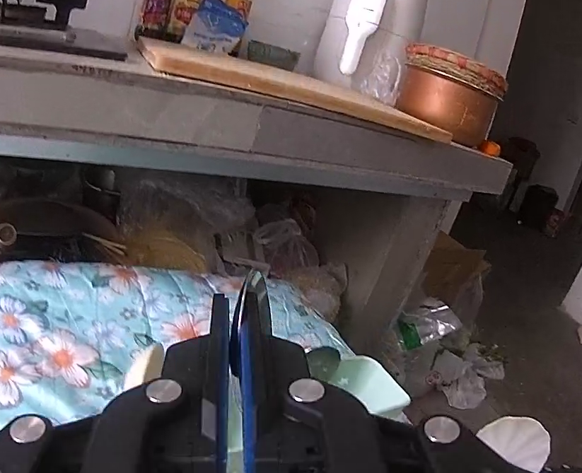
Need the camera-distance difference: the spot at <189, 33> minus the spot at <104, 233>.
Approx. 4.6 inches

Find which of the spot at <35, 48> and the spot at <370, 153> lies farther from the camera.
The spot at <370, 153>

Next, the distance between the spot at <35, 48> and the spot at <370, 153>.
Approx. 17.7 inches

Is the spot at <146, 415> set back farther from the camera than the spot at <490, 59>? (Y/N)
N

